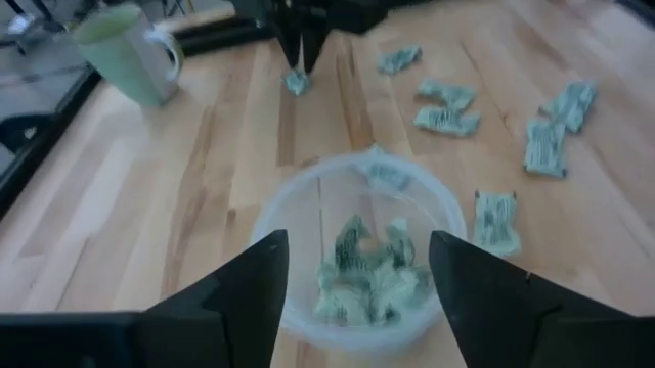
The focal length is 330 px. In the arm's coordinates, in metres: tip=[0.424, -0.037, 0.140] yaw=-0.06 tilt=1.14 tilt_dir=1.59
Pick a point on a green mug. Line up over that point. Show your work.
Green mug: pixel (119, 41)
Going straight down, the gripper lands at: (387, 366)
Offset right in the image ≈ -0.253 m
Offset up in the image ≈ 0.316 m
Image right, in the arm's axes = (cos(yaw), sin(yaw)) = (cos(-0.06), sin(-0.06)) = (0.998, -0.060)
Image up, in the arm's axes = (-sin(yaw), cos(yaw)) = (0.060, 0.998)
Move = offset right · image right + offset up · image up = -0.253 · (0.998, -0.060) + 0.316 · (0.060, 0.998) = (-0.234, 0.331) m
Target = tip + move = (0.424, -0.037) + (-0.234, 0.331) = (0.190, 0.294) m
Length of the move = √((-0.234)² + 0.331²) = 0.405 m
Lined up before moving (within 0.02 m)? 0.405 ≥ 0.02, so no
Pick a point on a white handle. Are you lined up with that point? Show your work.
White handle: pixel (158, 36)
Going straight down, the gripper lands at: (387, 366)
Offset right in the image ≈ -0.226 m
Offset up in the image ≈ 0.350 m
Image right, in the arm's axes = (cos(yaw), sin(yaw)) = (cos(-0.06), sin(-0.06)) = (0.998, -0.060)
Image up, in the arm's axes = (-sin(yaw), cos(yaw)) = (0.060, 0.998)
Move = offset right · image right + offset up · image up = -0.226 · (0.998, -0.060) + 0.350 · (0.060, 0.998) = (-0.205, 0.363) m
Target = tip + move = (0.424, -0.037) + (-0.205, 0.363) = (0.219, 0.326) m
Length of the move = √((-0.205)² + 0.363²) = 0.417 m
Lined up (within 0.02 m)? 0.417 ≥ 0.02, so no
